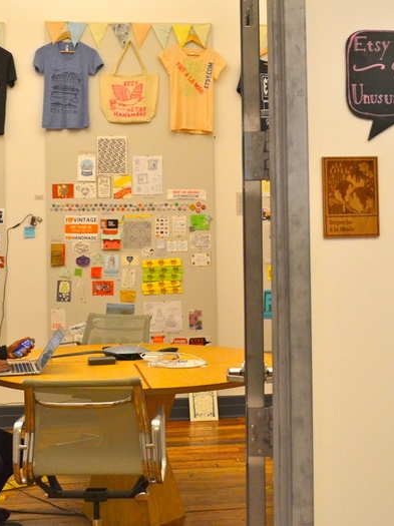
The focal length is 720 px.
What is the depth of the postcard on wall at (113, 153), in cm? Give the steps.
Opposite edges: (111, 136), (111, 174)
Real size ≈ 29.2 cm
Size in pixels = 174 - 136 = 38 px
Distance = focal length × real size / size in pixels = 720 × 29.2 / 38 = 553.3 cm
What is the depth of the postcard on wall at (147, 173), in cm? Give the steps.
Opposite edges: (147, 155), (147, 195)
Real size ≈ 30.4 cm
Size in pixels = 195 - 155 = 40 px
Distance = focal length × real size / size in pixels = 720 × 30.4 / 40 = 547.2 cm
